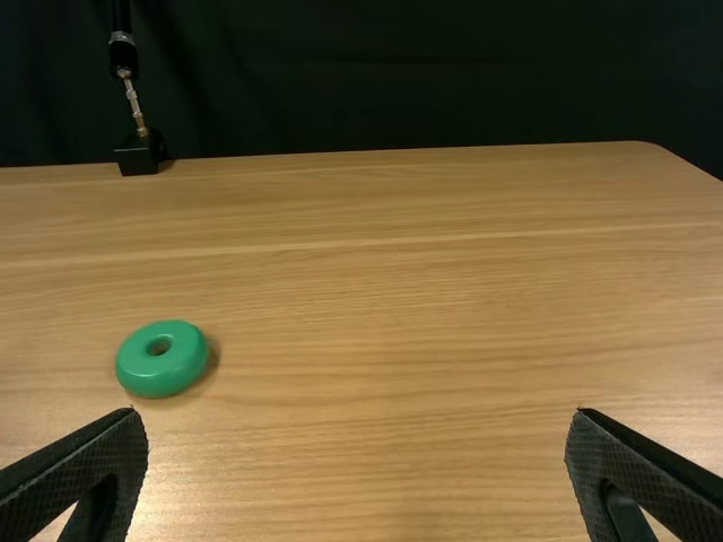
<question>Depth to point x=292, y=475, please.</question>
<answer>23.5 cm</answer>
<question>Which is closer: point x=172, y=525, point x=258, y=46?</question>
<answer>point x=172, y=525</answer>
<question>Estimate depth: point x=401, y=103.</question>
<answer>66.2 cm</answer>
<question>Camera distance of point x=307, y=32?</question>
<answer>61.0 cm</answer>
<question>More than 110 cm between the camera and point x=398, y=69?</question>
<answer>no</answer>
